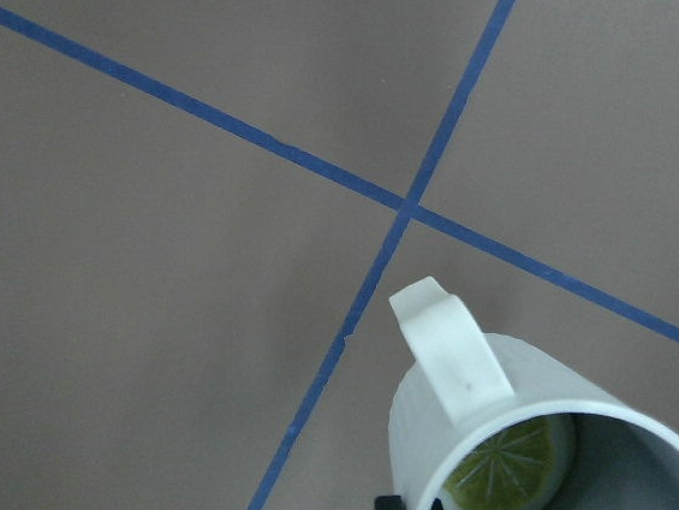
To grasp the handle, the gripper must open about 0.02 m.
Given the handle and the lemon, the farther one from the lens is the lemon.
